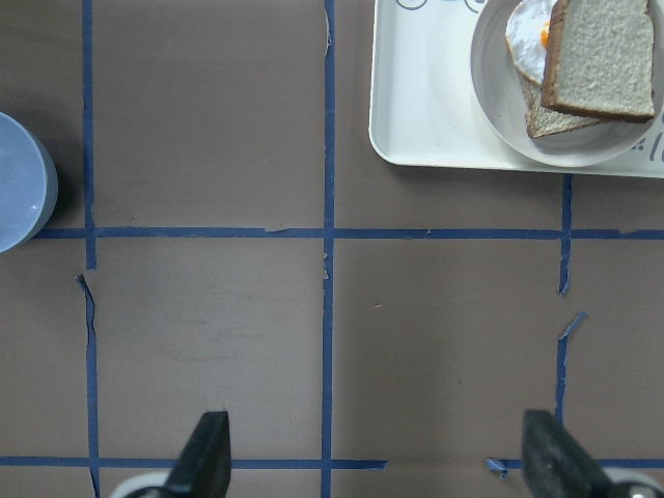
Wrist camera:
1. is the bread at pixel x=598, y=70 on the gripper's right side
yep
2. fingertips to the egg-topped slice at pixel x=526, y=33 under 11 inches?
nope
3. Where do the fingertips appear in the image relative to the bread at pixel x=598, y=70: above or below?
In the image, the fingertips are below the bread at pixel x=598, y=70.
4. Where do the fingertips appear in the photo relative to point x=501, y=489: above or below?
In the photo, the fingertips are above point x=501, y=489.
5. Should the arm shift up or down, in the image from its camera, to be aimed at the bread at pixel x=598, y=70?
Up, as the camera sees it.
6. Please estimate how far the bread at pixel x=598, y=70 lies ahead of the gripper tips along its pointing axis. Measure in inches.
11.5 inches forward.
